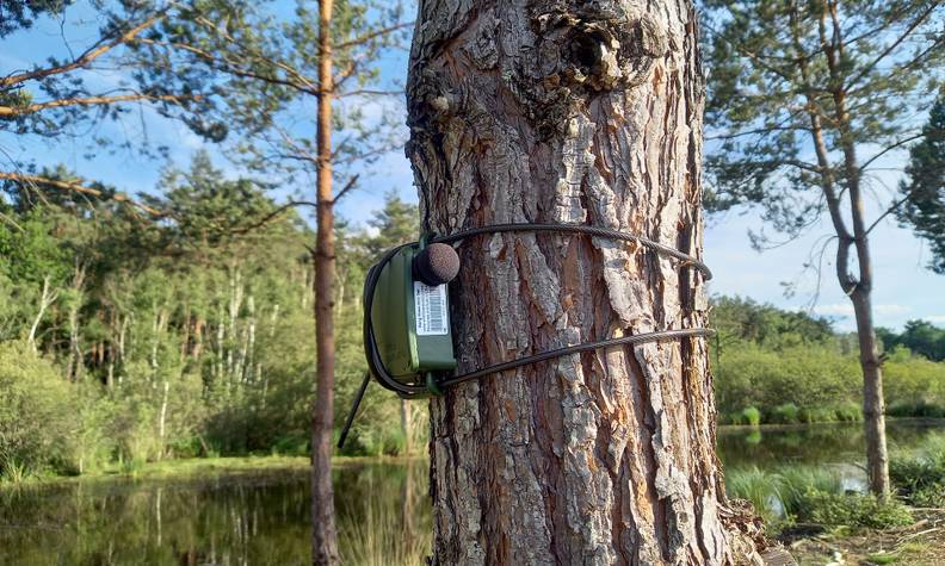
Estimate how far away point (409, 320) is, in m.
0.918
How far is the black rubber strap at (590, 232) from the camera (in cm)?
90.5
